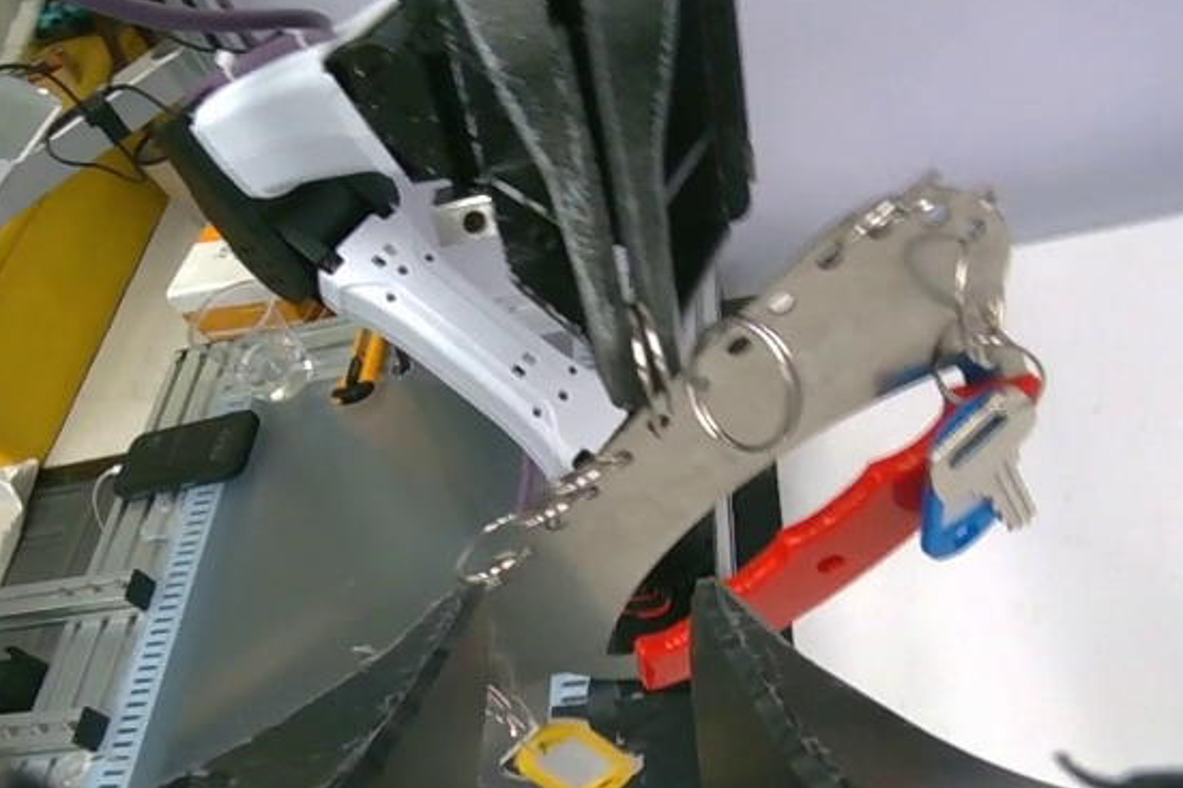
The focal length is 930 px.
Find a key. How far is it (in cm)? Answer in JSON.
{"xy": [984, 434], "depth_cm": 15.3}
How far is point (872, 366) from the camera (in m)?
0.153
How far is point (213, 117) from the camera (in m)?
0.446
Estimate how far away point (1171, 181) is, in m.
0.738
